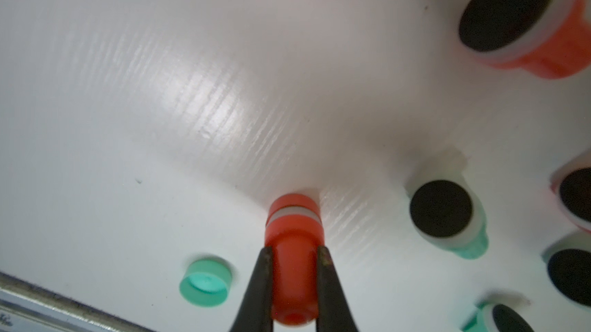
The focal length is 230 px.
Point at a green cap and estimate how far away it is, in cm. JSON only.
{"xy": [205, 285], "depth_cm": 13.0}
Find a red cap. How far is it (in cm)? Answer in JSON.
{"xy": [294, 230], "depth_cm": 9.0}
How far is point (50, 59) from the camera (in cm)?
8.6
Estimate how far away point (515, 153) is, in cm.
10.4
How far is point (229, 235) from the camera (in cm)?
11.9
